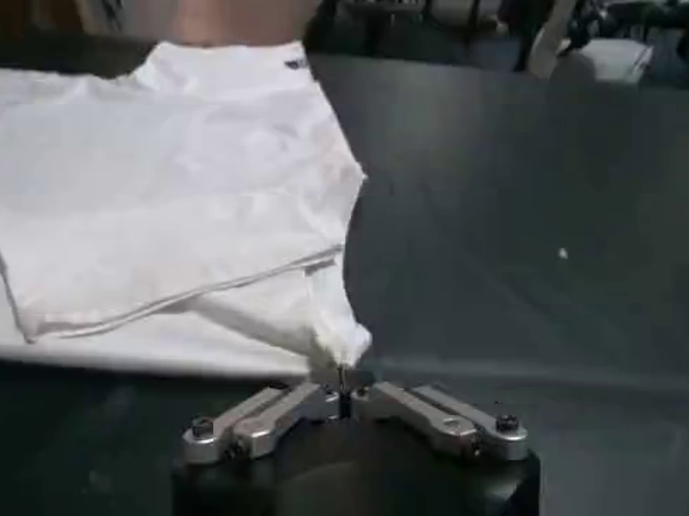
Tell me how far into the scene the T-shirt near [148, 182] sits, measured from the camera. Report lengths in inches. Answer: 13.5 in
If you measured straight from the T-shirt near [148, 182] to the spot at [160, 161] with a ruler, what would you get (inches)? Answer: 1.3 in
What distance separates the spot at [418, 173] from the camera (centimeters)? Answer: 40.2 cm
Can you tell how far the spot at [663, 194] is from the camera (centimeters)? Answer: 40.7 cm
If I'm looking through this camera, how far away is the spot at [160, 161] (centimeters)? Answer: 36.7 cm
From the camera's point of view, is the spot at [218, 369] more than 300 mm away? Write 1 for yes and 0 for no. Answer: 0
